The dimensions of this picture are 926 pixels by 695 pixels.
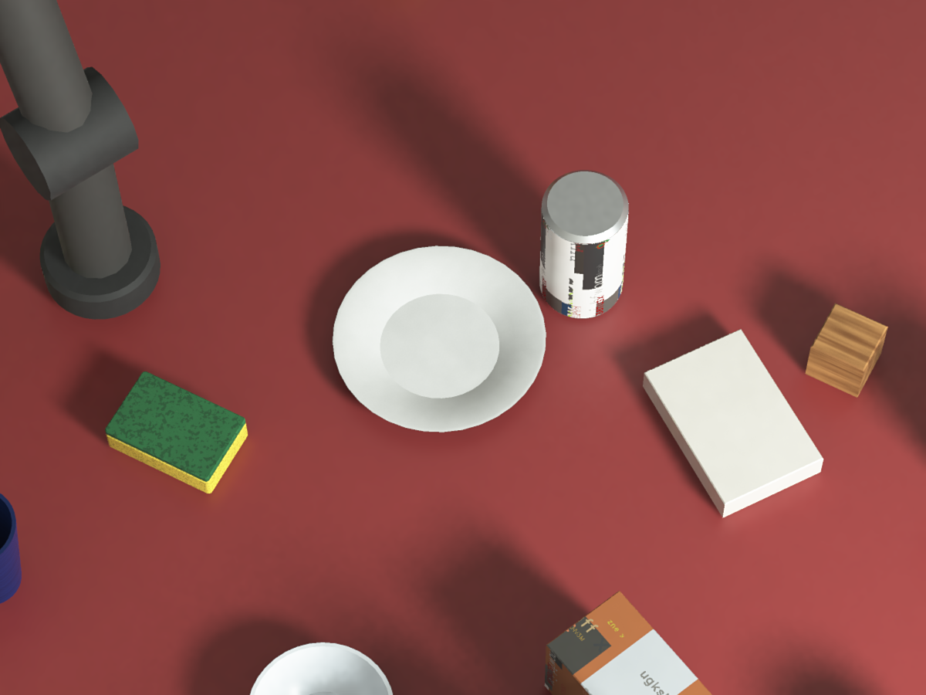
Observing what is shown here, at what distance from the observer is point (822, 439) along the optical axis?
2104mm

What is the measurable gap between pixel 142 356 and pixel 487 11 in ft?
1.407

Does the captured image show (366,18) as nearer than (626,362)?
No

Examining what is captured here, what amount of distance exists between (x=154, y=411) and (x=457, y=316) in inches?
9.92

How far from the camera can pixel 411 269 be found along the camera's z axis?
7.109 ft

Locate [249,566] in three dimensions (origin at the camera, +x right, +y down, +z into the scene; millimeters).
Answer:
(-161, 165, 2057)

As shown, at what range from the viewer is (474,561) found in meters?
2.057

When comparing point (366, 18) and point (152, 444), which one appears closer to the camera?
point (152, 444)

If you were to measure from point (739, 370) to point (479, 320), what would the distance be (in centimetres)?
21.0

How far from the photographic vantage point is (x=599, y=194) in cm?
207.0

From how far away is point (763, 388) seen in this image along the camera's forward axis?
2099mm

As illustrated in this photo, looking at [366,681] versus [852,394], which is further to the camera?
[852,394]

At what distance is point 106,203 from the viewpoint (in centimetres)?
206.2

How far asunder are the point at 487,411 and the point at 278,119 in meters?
0.330

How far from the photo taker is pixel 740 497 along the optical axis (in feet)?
6.741

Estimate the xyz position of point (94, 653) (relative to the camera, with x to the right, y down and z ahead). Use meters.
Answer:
(-0.274, 0.227, 2.023)

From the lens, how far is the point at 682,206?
2.208 m
